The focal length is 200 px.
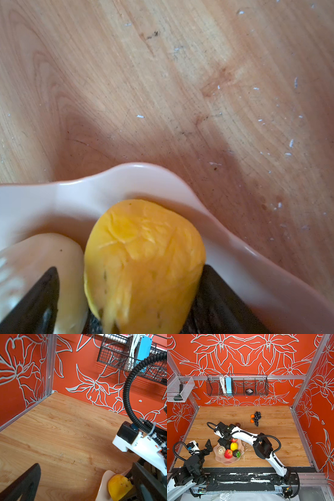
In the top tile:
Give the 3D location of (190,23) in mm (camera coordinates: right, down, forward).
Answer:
(17, -103, 157)

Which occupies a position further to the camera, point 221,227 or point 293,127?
point 293,127

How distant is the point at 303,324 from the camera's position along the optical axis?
109mm

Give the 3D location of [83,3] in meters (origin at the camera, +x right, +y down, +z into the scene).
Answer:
(-0.069, -0.127, 0.154)

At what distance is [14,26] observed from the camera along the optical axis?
0.15 meters

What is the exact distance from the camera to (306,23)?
159mm

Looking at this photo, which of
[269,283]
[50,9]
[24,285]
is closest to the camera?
[24,285]

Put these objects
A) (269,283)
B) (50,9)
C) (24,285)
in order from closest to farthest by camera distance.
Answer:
(24,285)
(269,283)
(50,9)

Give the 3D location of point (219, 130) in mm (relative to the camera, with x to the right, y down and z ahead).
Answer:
(38, -26, 163)

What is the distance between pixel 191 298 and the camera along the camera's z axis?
0.09 metres

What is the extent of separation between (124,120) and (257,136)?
0.10 metres

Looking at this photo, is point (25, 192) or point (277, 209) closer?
point (25, 192)

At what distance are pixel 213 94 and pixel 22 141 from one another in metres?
0.16

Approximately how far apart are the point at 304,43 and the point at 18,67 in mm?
223

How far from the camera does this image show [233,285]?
13.1 centimetres

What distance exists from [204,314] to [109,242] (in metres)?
0.05

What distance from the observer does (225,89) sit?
16.1 cm

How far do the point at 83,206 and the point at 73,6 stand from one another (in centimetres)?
15.5

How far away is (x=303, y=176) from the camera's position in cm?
16.6

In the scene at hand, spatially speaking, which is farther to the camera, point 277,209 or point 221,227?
point 277,209

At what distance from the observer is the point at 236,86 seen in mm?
161

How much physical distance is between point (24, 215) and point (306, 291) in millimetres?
145

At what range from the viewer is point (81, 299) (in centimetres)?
10.6
